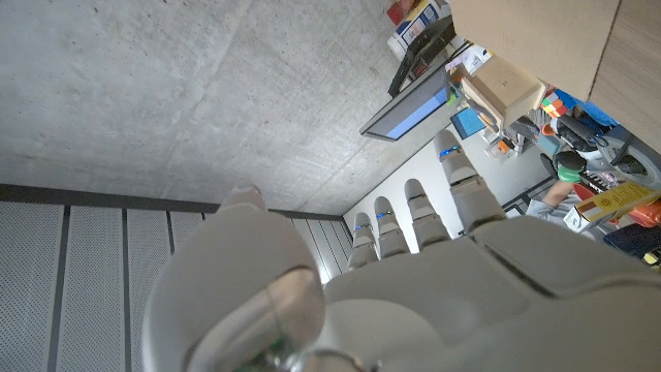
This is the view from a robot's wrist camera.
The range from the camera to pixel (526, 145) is 1722 mm.
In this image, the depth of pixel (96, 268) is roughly 986 mm.
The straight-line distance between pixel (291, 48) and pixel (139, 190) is 1089 mm.
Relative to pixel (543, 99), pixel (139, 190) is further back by 691 mm.
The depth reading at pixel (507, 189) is 1815 mm.
